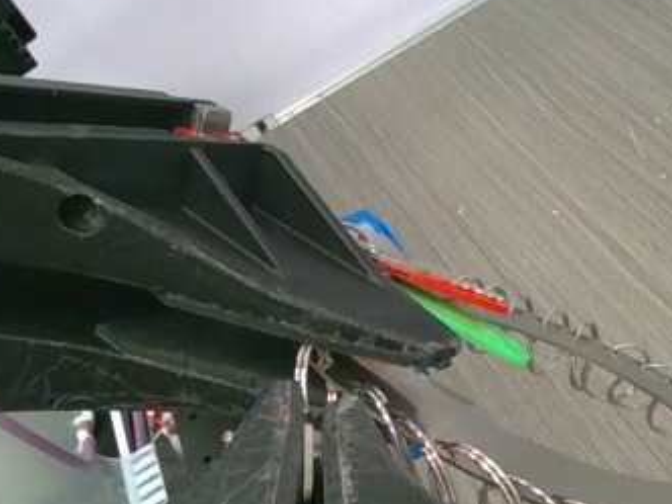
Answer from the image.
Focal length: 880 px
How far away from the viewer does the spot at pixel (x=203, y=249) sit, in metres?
About 0.176 m

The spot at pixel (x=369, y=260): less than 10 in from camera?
Yep

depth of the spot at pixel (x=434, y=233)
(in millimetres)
About 629 mm

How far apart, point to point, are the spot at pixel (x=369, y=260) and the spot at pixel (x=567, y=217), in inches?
About 16.3 in

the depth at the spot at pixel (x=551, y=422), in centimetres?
About 49.2 cm

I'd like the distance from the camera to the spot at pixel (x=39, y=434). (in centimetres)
About 64.8 cm

